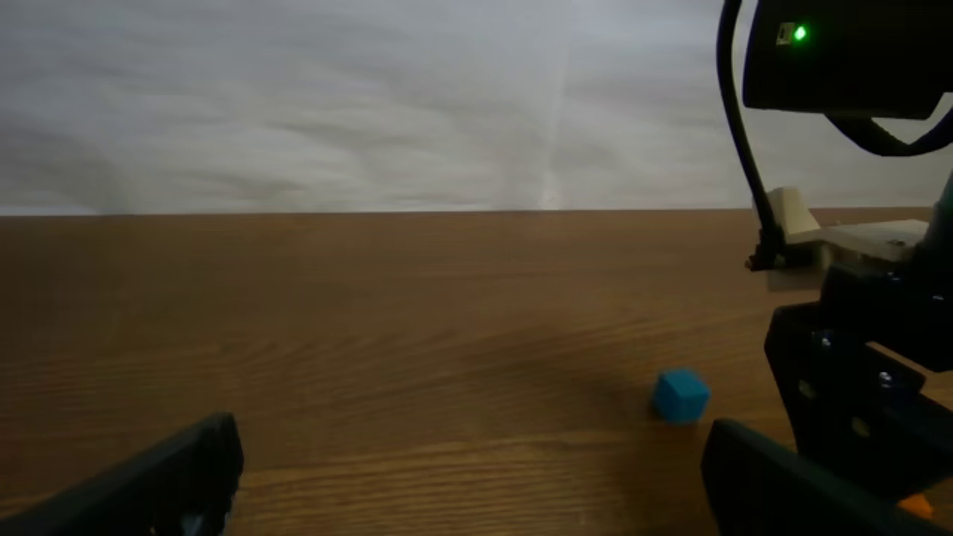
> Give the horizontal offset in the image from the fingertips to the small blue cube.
144 mm right
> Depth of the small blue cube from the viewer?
341 mm
